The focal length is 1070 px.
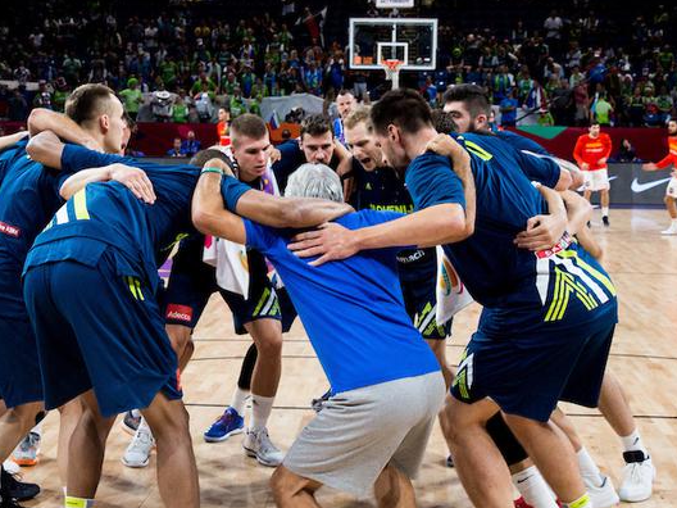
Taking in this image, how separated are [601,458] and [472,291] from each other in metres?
1.99

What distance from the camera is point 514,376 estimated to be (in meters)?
4.34

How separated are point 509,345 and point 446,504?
1.35 meters

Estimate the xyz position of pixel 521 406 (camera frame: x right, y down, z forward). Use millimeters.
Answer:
(721, 601, 4341)

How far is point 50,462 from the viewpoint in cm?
588

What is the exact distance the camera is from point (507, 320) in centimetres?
442

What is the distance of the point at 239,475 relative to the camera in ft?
19.0

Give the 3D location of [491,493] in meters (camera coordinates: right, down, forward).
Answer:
(0.59, 0.93, 4.27)

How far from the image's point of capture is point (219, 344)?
9596 mm

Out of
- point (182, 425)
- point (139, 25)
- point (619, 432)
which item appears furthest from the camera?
point (139, 25)

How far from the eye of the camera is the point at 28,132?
15.7ft

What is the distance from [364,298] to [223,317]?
744 centimetres

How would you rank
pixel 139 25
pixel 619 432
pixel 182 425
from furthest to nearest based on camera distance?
pixel 139 25
pixel 619 432
pixel 182 425

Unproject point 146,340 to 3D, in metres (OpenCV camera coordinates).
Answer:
(-0.71, 0.32, 3.97)

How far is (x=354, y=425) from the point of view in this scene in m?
3.69

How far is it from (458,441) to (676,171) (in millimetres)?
14943

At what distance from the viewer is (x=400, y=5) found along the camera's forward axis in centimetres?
2399

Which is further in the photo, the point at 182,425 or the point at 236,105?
the point at 236,105

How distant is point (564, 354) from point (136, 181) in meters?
1.83

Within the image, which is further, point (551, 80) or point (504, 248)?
point (551, 80)

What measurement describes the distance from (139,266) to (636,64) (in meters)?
28.4

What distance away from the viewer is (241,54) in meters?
29.7
